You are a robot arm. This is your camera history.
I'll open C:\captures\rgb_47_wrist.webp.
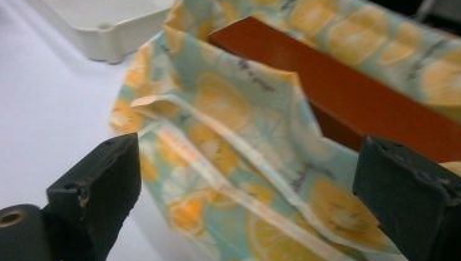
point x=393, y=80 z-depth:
19.5 centimeters.
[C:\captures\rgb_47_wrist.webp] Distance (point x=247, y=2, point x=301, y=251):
24.7 centimeters.
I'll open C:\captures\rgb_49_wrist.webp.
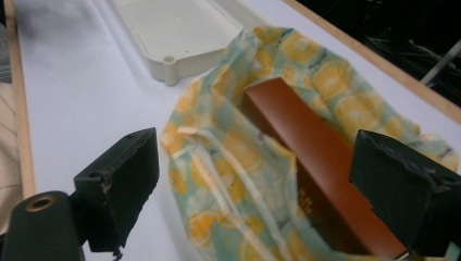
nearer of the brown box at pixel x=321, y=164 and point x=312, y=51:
The brown box at pixel x=321, y=164.
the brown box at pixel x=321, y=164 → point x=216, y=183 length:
9.4 centimeters.
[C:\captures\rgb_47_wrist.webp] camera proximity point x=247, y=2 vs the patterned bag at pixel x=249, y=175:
The patterned bag at pixel x=249, y=175.
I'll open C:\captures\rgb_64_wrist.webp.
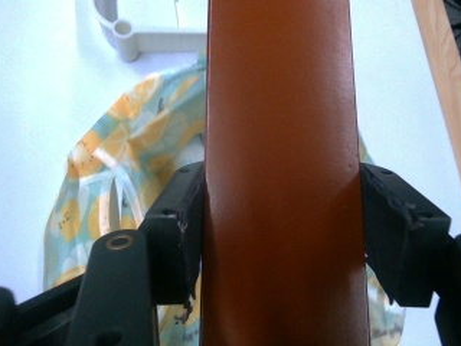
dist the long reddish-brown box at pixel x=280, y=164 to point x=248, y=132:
1.2 centimeters.
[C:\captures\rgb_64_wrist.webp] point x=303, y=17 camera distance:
8.9 centimeters.
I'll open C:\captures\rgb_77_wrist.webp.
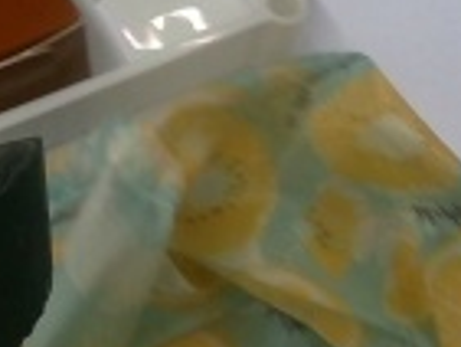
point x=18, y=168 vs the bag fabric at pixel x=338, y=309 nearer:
Point x=18, y=168.
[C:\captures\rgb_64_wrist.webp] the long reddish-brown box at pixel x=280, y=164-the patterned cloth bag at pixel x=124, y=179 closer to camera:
The long reddish-brown box.
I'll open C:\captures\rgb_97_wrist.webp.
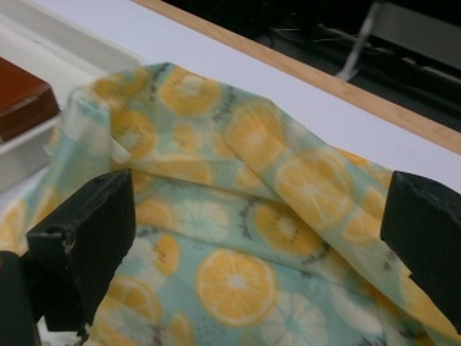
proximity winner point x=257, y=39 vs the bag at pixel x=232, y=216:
The bag at pixel x=232, y=216.
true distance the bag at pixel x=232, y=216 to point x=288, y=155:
6.2 centimeters.
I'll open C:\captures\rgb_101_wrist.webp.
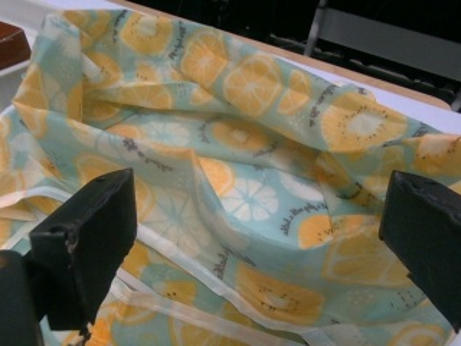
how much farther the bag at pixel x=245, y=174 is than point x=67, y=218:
17.8 centimeters.
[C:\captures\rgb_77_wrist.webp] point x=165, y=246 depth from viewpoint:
17.0 centimeters.
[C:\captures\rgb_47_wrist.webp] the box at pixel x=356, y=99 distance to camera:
16.8 centimeters.
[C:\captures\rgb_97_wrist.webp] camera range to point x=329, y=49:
185.3 centimeters.
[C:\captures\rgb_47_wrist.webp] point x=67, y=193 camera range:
6.0 centimeters.
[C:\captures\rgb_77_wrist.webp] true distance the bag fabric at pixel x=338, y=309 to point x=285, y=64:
7.5 centimeters.
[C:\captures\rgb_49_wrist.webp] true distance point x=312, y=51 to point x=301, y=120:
11.3 centimeters.
